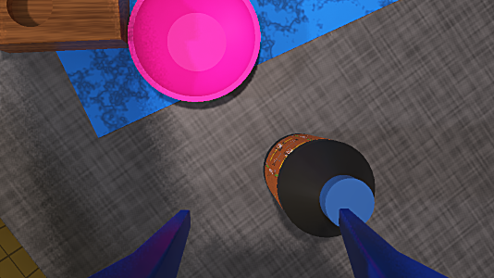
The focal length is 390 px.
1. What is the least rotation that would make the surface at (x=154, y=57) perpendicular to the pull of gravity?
42°
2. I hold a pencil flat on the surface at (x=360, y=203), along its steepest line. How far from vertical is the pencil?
90°
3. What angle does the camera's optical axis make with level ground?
85°
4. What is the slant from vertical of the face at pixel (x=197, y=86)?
45°
